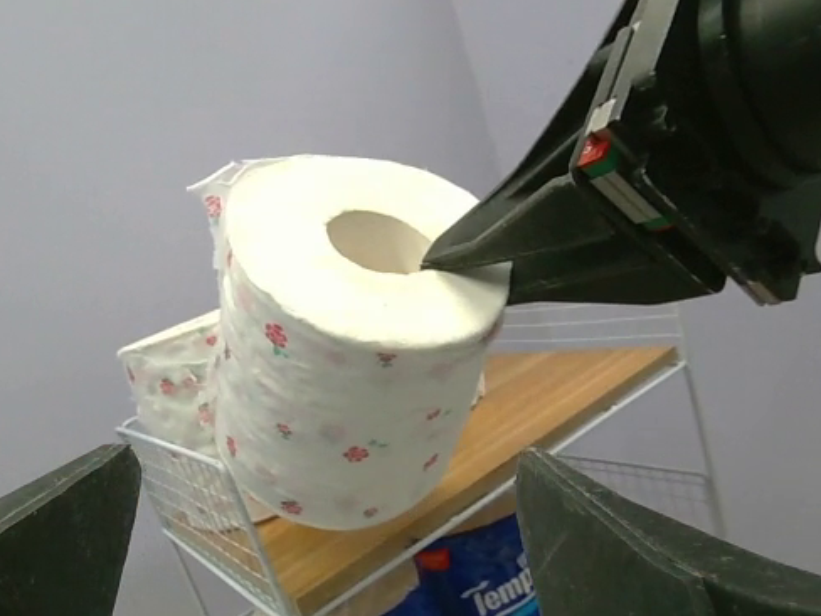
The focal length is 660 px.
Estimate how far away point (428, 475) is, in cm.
26.7
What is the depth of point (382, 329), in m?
0.20
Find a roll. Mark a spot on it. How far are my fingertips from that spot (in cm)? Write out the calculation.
Where the fingertips would meet: pixel (317, 468), depth ≈ 14.9 cm
Roll: pixel (350, 367), depth ≈ 20.7 cm
Forward = object depth − fingertip depth = 20.7 − 14.9 = 5.8 cm
Right of the fingertips ≈ 0.8 cm
Down from the fingertips ≈ -2.4 cm
Total distance = √(forward² + right² + down²) = √(5.8² + 0.8² + (-2.4)²) = 6.3 cm
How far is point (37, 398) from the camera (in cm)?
52.5
